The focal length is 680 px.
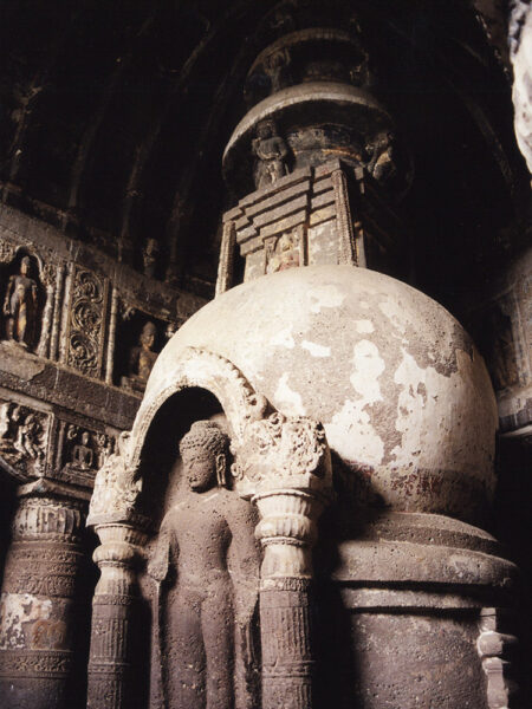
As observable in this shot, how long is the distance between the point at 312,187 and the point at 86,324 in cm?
277

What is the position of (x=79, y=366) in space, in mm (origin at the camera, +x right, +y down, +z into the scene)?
(-1798, 120, 6566)

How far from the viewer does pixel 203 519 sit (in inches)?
142

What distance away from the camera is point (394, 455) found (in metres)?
3.56

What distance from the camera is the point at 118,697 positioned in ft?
11.3

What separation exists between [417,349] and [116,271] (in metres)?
4.34

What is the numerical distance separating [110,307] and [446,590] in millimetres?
4879

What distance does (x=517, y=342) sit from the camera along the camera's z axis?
6469mm

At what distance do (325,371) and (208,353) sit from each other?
2.14 feet

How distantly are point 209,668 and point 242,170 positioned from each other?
4607 millimetres

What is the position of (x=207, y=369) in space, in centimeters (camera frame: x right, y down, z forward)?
(-32, 8, 371)

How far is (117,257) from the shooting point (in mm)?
7395

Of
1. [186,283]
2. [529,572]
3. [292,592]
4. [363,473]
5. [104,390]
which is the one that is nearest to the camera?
[292,592]

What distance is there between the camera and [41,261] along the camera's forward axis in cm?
667

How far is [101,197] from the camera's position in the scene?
763 centimetres

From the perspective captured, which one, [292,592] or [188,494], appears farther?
[188,494]

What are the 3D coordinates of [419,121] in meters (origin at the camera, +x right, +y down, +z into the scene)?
(1.80, -2.75, 8.00)

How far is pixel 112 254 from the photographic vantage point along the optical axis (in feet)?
24.2

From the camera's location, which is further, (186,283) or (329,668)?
(186,283)

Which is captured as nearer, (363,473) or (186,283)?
(363,473)

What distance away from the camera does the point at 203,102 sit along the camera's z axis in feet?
27.3

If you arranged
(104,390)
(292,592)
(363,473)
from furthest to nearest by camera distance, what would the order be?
(104,390)
(363,473)
(292,592)

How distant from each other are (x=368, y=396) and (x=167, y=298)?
4461 mm
